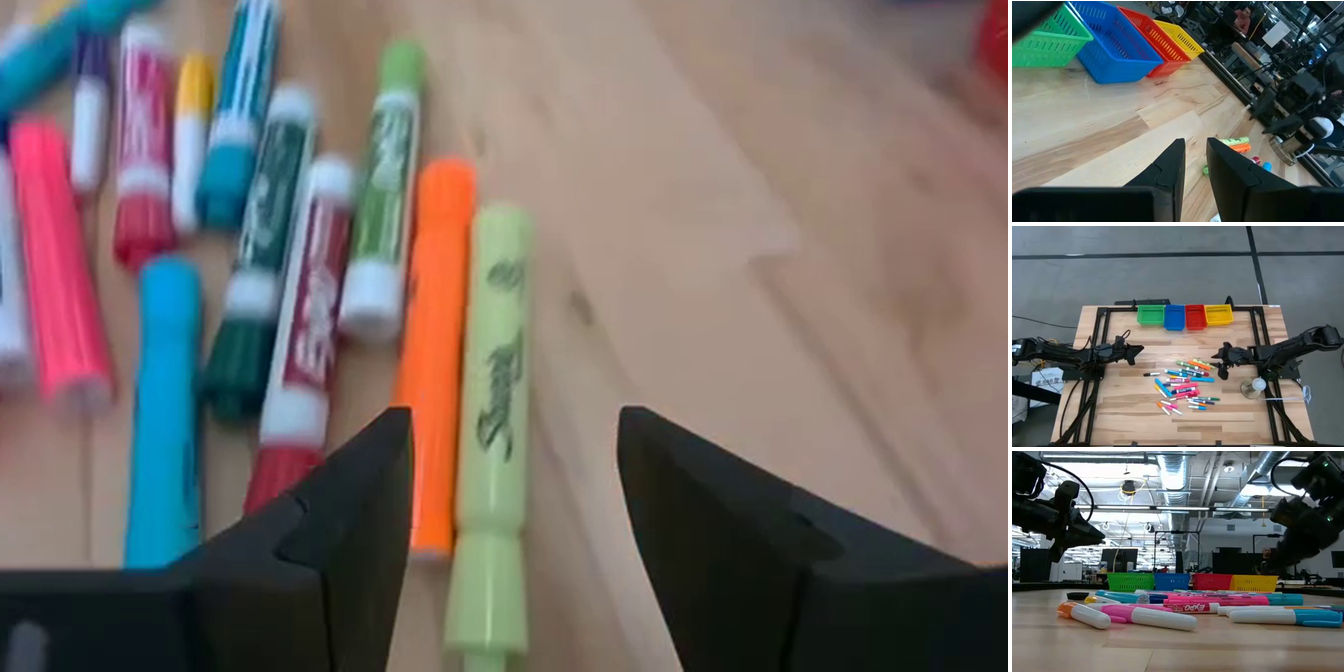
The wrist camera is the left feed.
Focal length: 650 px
Ignoring sideways offset, the orange marker at (437, 334) is ahead of the fingertips along the gripper's pointing direction by 0.06 m.
To bring the tool in line with the orange marker at (437, 334), nudge it left.
